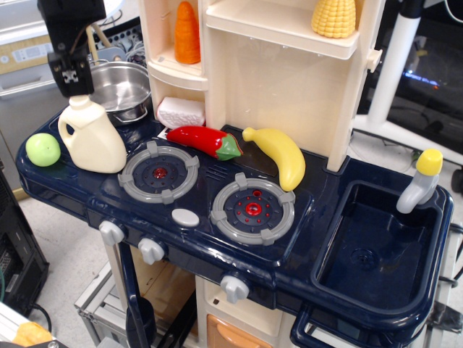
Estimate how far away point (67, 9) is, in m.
0.34
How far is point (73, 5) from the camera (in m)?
0.34
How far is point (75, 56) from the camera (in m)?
0.34
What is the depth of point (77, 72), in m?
0.36
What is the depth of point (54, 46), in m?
0.33
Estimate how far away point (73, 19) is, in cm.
34.7
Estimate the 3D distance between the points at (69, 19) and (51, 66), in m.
0.04
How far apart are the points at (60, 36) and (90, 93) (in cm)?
6.1
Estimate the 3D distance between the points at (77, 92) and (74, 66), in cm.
4.2
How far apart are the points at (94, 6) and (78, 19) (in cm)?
1.8
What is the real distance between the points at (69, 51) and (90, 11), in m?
0.04
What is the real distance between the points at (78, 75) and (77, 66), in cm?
1.0
